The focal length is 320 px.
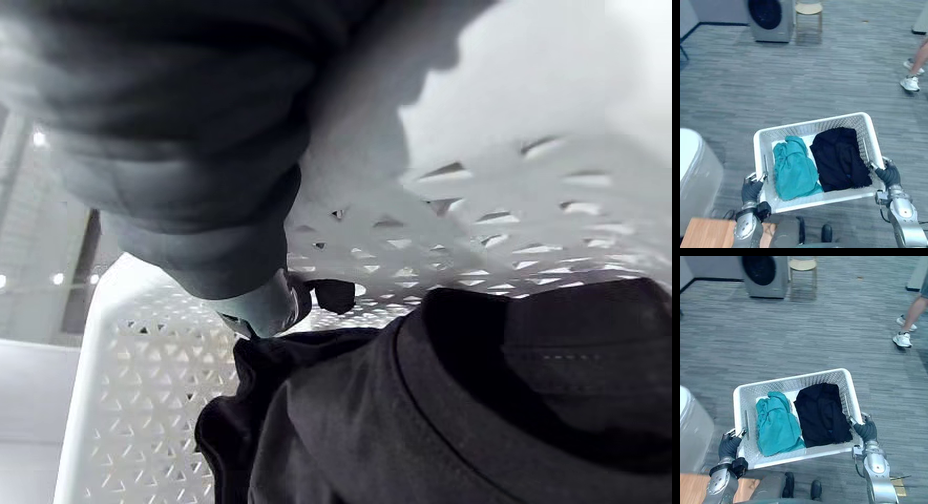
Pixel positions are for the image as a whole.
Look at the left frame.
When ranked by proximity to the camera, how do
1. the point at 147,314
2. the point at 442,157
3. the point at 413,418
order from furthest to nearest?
the point at 147,314
the point at 413,418
the point at 442,157

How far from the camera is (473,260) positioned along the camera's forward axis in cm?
10.0

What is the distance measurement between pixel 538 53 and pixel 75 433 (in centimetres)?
26.4

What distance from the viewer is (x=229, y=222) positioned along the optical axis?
6.3cm

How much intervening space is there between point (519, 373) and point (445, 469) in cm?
3.8

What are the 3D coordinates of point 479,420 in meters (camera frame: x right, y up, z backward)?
(0.037, -0.038, -0.077)

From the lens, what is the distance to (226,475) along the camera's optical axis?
6.54 inches

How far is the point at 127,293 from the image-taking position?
18.7 centimetres

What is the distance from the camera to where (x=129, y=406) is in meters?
0.204

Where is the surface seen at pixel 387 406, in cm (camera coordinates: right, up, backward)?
(1.7, -4.1, -9.2)

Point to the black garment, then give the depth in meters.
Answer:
(441, 420), 0.082 meters

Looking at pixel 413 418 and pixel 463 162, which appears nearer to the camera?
pixel 463 162

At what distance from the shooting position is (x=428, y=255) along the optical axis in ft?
0.327

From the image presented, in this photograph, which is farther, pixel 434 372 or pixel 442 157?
pixel 434 372

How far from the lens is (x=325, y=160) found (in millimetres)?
66

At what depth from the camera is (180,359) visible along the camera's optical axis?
9.03 inches

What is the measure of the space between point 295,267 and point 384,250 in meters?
0.034

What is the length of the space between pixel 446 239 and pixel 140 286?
170mm
